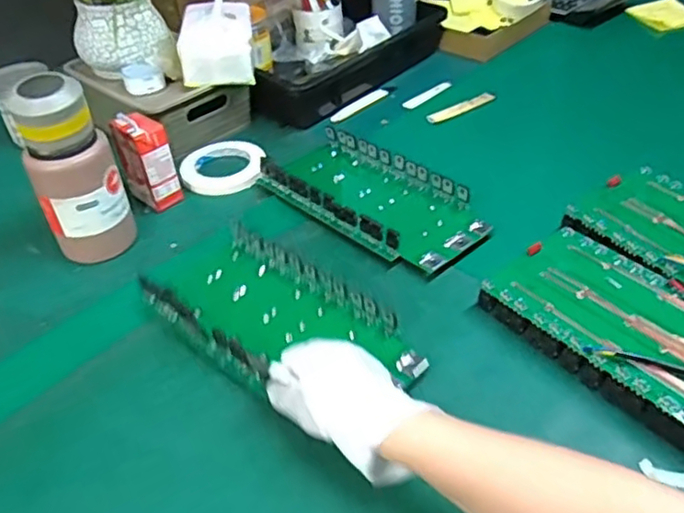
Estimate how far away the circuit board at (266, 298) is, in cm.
62.6
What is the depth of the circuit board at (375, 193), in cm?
78.1
